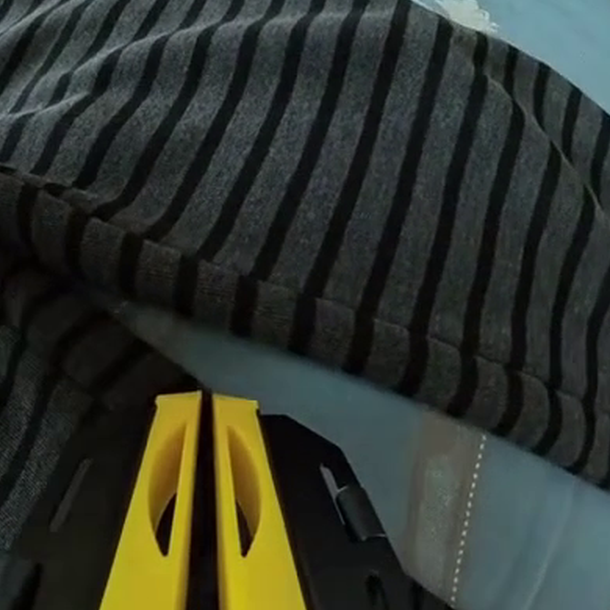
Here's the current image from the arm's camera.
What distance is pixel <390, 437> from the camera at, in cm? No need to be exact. It's about 22 cm away.
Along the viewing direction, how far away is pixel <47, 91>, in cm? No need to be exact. Close to 26 cm.
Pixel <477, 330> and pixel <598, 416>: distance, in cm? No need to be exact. Around 9 cm.
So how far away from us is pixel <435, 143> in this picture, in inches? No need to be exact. Close to 11 in.
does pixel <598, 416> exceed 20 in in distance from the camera no
